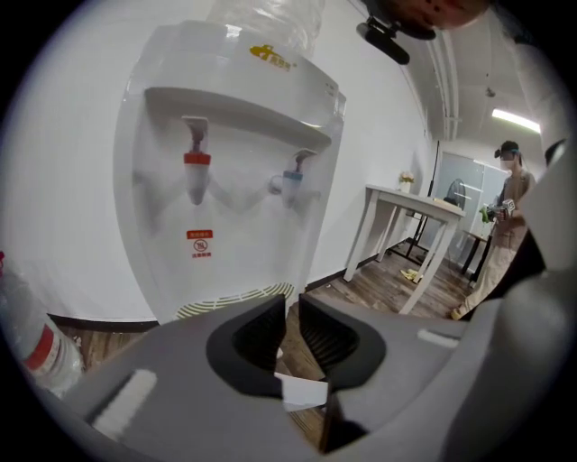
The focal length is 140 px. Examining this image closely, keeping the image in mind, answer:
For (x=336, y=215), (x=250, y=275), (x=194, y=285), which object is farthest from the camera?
(x=336, y=215)

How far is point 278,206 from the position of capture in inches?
8.28

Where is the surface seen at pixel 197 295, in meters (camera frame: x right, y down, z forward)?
(-0.144, 0.107, 0.185)

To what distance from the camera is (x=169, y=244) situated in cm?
14.2

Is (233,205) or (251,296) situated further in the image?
(251,296)

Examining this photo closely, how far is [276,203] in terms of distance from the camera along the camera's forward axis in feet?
0.679

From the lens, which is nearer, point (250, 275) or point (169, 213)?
point (169, 213)

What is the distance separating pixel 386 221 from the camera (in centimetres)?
119.0

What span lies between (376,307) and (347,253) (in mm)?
427

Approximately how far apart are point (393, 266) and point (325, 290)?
3.332 ft

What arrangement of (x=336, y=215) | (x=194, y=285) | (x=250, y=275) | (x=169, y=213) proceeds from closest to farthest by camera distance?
1. (x=169, y=213)
2. (x=194, y=285)
3. (x=250, y=275)
4. (x=336, y=215)

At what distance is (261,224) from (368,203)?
35.58 inches

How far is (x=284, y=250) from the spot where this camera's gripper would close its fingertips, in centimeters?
14.1

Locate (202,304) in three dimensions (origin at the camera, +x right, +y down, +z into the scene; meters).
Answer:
(-0.140, 0.125, 0.189)

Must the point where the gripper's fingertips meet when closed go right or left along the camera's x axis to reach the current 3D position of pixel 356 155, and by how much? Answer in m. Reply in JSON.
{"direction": "right", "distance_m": 0.360}

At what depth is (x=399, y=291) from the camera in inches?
35.85

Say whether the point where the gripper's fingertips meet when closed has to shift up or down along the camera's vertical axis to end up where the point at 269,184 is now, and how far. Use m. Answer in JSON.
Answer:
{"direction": "up", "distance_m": 0.117}

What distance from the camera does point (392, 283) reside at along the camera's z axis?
1.002 m

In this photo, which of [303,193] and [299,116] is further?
[303,193]

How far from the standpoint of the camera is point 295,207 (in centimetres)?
22.4

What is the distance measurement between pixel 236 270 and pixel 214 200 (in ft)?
0.378

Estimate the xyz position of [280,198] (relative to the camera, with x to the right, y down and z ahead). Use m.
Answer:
(-0.010, -0.048, 0.206)

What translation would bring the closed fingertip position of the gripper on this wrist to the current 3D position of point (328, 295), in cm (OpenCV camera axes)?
(26.3, 38.3, 71.8)

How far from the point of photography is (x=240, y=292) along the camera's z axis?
228 millimetres

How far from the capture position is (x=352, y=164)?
64.2 cm

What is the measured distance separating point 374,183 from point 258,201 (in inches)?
37.01

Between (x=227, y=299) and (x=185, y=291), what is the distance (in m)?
0.072
